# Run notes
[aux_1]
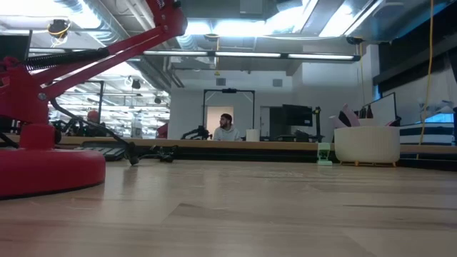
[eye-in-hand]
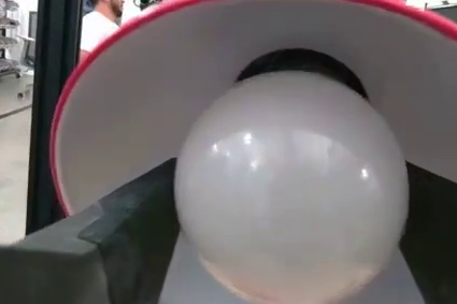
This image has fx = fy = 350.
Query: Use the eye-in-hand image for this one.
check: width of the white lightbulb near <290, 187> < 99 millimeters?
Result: Yes
